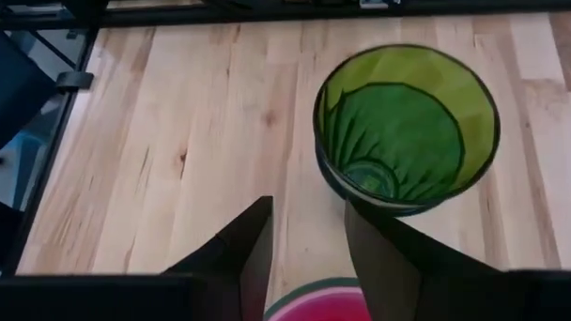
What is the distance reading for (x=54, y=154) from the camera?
15.81 inches

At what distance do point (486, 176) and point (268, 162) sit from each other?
23.8cm

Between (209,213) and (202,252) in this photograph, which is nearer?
(202,252)

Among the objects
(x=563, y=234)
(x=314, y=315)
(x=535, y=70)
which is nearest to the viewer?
(x=314, y=315)

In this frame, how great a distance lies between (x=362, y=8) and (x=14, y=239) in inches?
20.84

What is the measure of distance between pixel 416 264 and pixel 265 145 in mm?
313

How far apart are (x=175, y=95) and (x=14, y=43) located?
0.984ft

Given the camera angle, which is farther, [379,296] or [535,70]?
[535,70]

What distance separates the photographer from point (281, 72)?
401 mm

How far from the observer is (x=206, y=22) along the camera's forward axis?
1.459 ft

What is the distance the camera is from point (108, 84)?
431 millimetres

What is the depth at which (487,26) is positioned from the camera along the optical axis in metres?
0.39

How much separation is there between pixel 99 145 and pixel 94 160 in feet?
0.07

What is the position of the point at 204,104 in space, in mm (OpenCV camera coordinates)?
(-107, -74, 400)

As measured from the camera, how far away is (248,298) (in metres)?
0.06

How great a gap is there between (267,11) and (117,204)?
0.32 meters

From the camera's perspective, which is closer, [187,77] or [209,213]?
[209,213]

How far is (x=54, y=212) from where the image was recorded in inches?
14.64

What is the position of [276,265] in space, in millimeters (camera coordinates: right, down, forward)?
(-9, 110, 320)

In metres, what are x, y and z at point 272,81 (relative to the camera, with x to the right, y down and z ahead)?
(-0.017, -0.104, 0.398)

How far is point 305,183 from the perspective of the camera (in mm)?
346

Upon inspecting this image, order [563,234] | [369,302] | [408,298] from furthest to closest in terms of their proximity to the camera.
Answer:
[563,234] → [369,302] → [408,298]

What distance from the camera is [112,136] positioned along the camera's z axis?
0.40m
